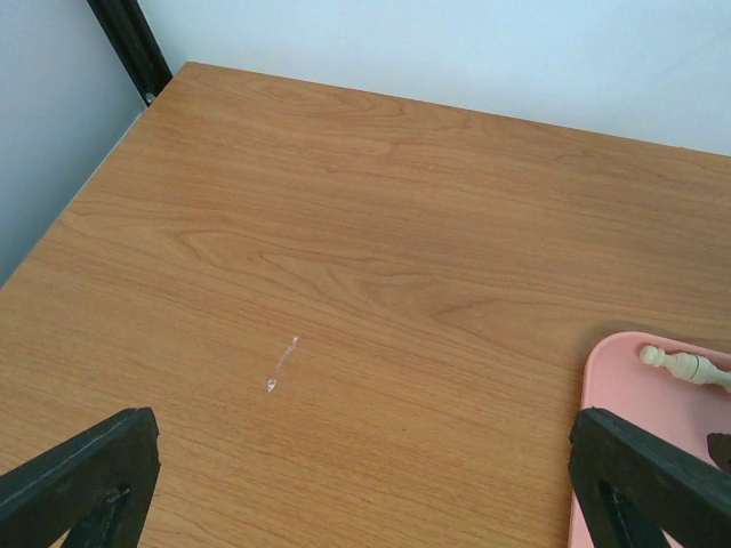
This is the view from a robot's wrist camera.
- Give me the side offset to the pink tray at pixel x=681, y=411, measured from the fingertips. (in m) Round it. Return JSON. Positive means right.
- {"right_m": 0.19}
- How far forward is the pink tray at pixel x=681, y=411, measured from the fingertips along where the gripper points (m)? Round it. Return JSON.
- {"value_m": 0.13}
